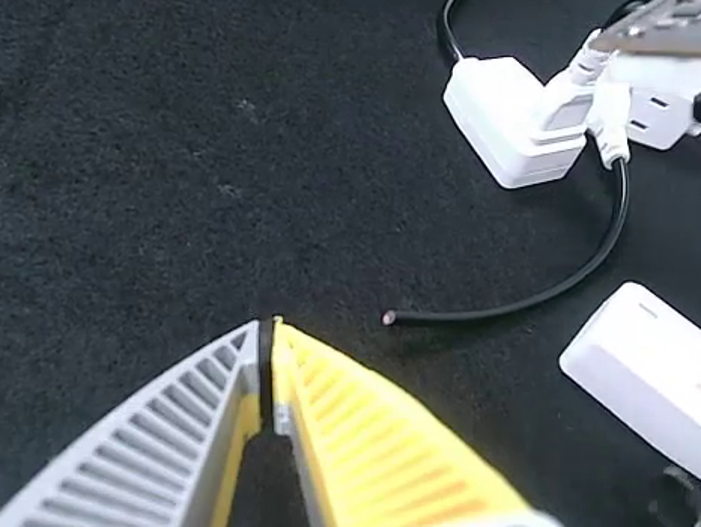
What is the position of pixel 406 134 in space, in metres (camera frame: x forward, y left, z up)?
(0.241, -0.020, 0.046)

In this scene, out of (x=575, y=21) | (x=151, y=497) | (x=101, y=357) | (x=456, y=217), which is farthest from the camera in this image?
(x=575, y=21)

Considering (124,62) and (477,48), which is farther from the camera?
(477,48)

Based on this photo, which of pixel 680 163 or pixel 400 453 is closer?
pixel 400 453

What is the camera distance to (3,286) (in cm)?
16.3

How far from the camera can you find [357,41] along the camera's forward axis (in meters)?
0.266

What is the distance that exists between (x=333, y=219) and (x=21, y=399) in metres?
0.099

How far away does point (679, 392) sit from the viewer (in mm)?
182

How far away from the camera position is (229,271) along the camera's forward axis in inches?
7.28

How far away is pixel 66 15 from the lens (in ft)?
0.743

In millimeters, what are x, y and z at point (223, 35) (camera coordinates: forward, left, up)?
(245, 47, 84)

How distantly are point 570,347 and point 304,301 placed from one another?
7.5cm

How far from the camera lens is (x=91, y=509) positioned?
0.279 ft

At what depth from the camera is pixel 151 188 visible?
0.193 meters

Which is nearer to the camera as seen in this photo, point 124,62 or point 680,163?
point 124,62

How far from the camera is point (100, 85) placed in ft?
0.695

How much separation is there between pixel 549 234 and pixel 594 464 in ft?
0.252

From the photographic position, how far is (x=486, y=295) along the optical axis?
0.682 feet

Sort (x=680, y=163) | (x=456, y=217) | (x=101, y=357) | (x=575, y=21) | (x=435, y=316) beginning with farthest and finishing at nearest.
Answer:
1. (x=575, y=21)
2. (x=680, y=163)
3. (x=456, y=217)
4. (x=435, y=316)
5. (x=101, y=357)

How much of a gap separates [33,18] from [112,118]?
53mm

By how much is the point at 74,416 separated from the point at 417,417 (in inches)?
3.39

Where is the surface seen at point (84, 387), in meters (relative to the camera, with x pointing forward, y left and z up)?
(0.155, 0.061, -0.028)

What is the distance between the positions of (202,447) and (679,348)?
0.461 ft
